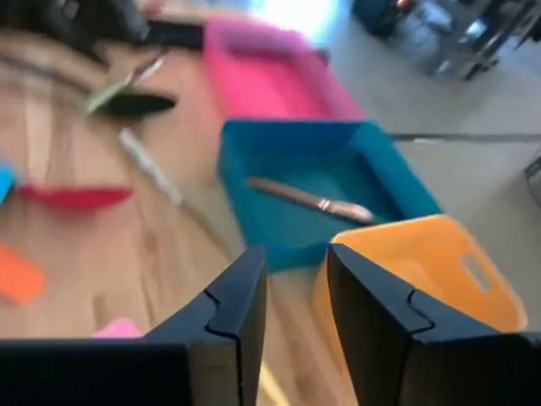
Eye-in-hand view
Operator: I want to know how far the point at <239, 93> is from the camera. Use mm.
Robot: ~581mm
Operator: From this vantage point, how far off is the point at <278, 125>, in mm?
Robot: ~479mm
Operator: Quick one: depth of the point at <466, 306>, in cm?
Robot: ~43.1cm
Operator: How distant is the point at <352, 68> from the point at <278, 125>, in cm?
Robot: ~251.5cm
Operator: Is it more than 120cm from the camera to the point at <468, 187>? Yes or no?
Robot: yes
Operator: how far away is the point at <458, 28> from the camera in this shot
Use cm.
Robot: ~288.3cm
